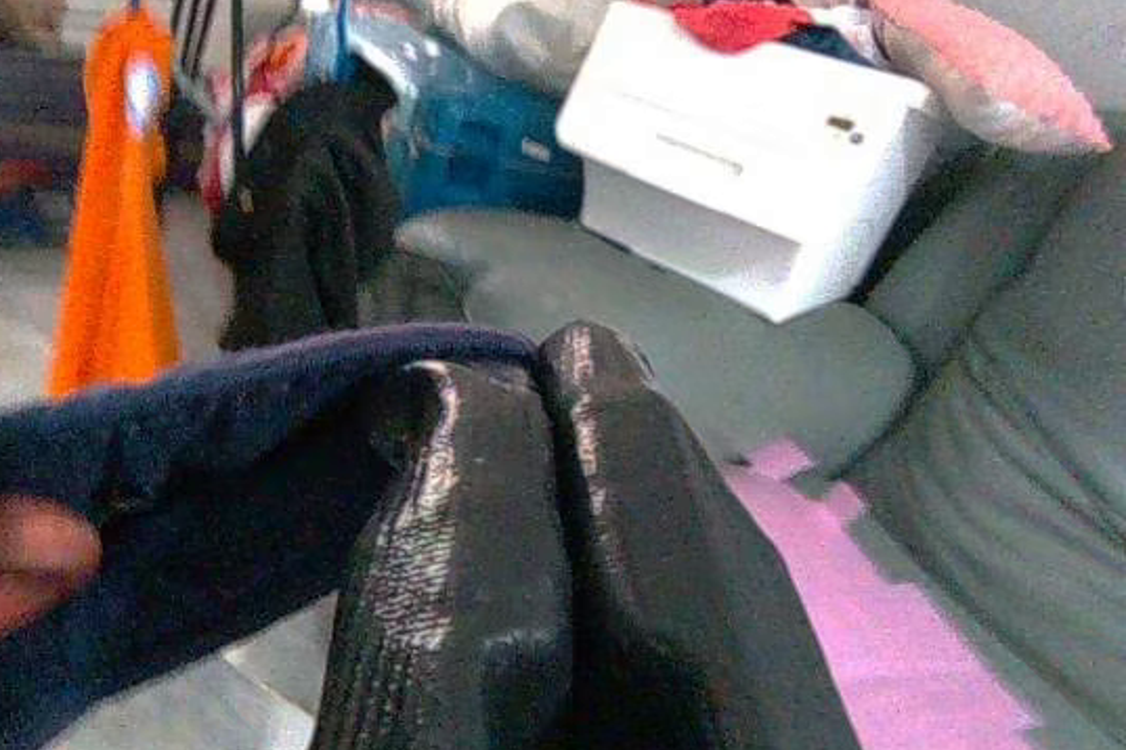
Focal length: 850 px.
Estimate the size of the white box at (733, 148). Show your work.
Real size ≈ 39.6 cm
Opposite edges: (578, 75), (889, 222)
Size in pixels = √((889 − 578)² + (222 − 75)²) = 344 px
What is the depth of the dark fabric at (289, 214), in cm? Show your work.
Real size ≈ 17.6 cm
Opposite edges: (217, 219), (399, 208)
Size in pixels = √((399 − 217)² + (219 − 208)²) = 182 px
Distance = focal length × real size / size in pixels = 850 × 17.6 / 182 = 82.2 cm
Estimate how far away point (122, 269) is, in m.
0.74
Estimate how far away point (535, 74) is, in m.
1.11
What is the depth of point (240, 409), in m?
0.11
